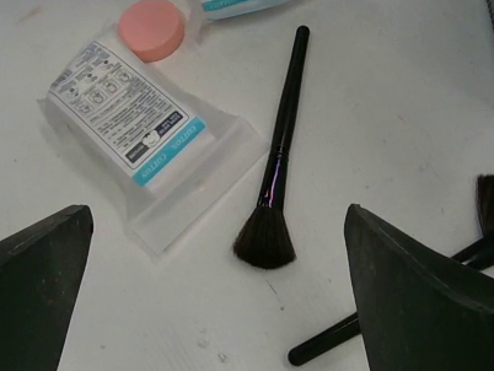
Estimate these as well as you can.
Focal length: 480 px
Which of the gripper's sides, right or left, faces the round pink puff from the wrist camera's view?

left

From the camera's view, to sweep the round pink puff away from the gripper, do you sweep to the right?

no

